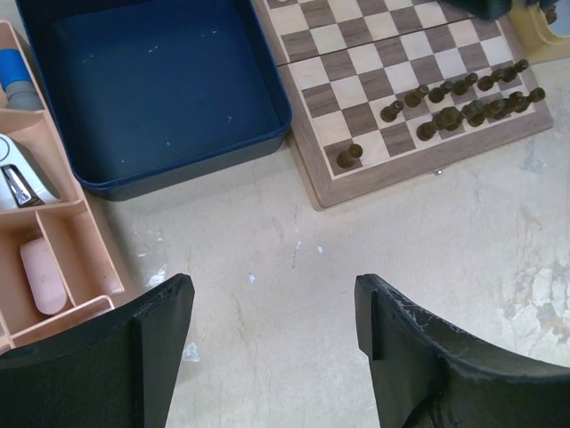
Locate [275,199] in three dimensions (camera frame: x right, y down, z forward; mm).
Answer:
(-9, -14, 374)

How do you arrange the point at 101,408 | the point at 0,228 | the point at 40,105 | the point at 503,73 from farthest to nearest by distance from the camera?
1. the point at 503,73
2. the point at 40,105
3. the point at 0,228
4. the point at 101,408

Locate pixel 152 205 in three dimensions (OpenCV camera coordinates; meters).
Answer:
(-0.121, -0.008, 0.355)

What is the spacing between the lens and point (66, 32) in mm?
363

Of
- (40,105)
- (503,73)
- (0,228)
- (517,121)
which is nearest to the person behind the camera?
(0,228)

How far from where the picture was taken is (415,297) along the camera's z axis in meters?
0.382

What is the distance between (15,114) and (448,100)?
0.392m

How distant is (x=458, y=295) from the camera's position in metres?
0.389

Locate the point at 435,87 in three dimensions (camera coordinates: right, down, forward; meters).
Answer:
(0.155, -0.129, 0.386)

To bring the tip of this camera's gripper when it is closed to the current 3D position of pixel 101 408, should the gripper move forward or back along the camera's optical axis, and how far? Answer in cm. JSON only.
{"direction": "back", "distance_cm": 7.0}

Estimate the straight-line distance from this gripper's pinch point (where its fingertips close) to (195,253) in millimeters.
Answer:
222

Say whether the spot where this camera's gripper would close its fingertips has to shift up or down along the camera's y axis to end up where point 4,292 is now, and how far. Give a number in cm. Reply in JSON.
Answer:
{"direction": "down", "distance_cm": 2.5}

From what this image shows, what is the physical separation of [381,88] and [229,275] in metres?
0.237

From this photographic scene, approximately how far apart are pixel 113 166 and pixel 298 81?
190 mm

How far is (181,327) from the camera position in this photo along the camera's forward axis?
132 mm

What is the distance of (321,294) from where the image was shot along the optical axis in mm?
367

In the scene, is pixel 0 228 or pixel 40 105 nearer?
pixel 0 228

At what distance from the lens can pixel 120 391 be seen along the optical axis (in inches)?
3.41

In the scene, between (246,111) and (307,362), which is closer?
(307,362)

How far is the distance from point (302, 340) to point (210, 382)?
0.090 m

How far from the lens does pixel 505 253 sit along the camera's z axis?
0.405 metres

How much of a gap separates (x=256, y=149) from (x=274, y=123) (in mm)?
55

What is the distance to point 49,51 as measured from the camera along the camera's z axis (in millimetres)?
344

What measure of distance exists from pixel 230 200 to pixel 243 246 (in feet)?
0.150

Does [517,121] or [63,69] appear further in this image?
[517,121]

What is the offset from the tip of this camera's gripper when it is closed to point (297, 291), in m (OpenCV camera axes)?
(0.015, 0.047, 0.216)

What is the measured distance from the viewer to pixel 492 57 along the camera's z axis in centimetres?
41.1
